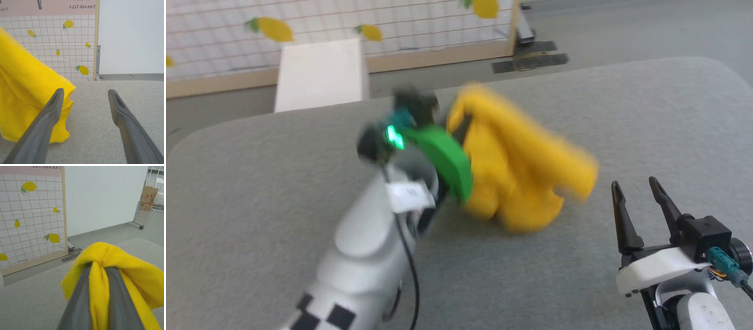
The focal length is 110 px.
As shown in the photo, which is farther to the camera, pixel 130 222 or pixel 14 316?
pixel 130 222

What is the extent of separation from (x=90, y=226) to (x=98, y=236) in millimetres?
194

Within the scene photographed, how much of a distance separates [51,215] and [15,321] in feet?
2.107

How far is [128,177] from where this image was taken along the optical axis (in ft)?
3.889

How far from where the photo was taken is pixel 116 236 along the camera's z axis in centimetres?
141.7

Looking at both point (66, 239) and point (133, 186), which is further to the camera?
point (133, 186)

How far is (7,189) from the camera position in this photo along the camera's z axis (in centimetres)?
58.2

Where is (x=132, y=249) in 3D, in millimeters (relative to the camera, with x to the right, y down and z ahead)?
(250, 6, 521)

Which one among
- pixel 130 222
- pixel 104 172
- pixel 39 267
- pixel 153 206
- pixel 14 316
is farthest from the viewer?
pixel 153 206

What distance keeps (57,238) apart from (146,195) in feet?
8.364

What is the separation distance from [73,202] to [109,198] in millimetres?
457

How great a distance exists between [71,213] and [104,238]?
0.515m

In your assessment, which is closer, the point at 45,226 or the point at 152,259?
the point at 152,259

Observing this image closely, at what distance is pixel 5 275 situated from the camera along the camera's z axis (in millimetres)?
820

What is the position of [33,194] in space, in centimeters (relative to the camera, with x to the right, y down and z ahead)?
(-27.5, -30.5, 65.3)

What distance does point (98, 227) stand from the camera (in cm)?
134.2

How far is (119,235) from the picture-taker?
141.9 cm

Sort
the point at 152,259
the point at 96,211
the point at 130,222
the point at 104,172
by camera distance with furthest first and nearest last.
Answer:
1. the point at 130,222
2. the point at 96,211
3. the point at 104,172
4. the point at 152,259

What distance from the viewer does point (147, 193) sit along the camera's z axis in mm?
2354

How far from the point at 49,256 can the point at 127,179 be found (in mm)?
1194

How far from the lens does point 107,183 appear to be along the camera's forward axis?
3.563ft

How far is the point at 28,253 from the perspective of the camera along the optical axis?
82.8 centimetres

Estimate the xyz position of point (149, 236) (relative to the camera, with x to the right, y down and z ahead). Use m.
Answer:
(0.944, -0.157, 1.433)
